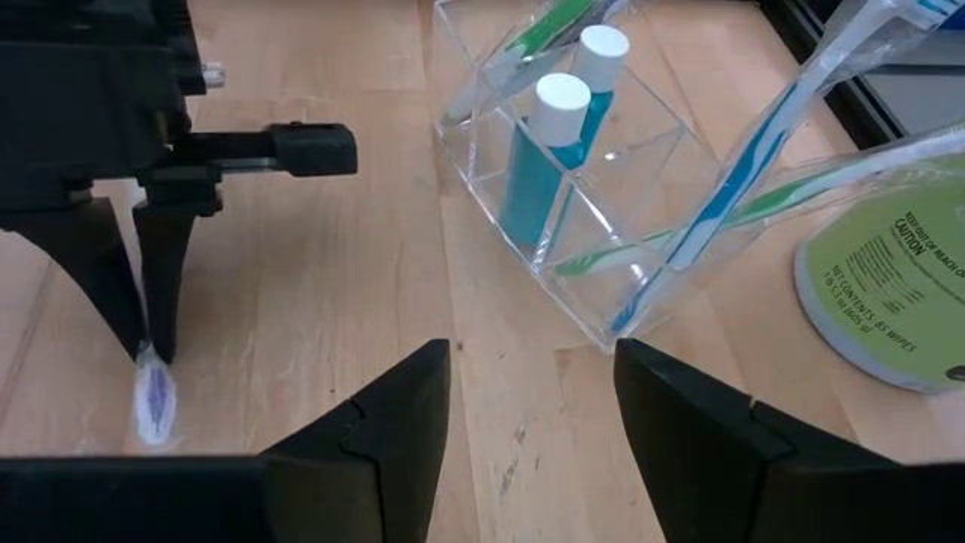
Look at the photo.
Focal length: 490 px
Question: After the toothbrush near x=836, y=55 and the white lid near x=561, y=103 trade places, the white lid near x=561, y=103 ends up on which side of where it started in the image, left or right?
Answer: right

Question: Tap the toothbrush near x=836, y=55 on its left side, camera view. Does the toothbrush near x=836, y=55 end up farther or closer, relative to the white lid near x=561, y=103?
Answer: farther

